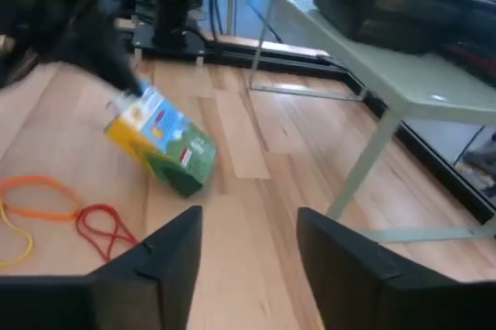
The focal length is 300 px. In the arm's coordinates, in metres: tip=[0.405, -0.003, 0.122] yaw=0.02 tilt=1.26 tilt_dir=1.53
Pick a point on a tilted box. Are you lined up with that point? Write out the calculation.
Tilted box: at (163, 137)
Where the gripper would land if lowered straight down: below the image
Error right in the image ≈ -0.056 m
Error up in the image ≈ 0.153 m
Image right, in the arm's axes = (cos(yaw), sin(yaw)) = (cos(0.02), sin(0.02)) = (1.000, 0.020)
Image up, in the arm's axes = (-sin(yaw), cos(yaw)) = (-0.020, 1.000)
Move = error right × image right + error up × image up = -0.056 × (1.000, 0.020) + 0.153 × (-0.020, 1.000) = (-0.059, 0.152) m
Goal = tip + move = (0.405, -0.003) + (-0.059, 0.152) = (0.346, 0.149) m
Length of the move = √((-0.059)² + 0.152²) = 0.163 m
Lined up (within 0.02 m)? 0.163 ≥ 0.02, so no
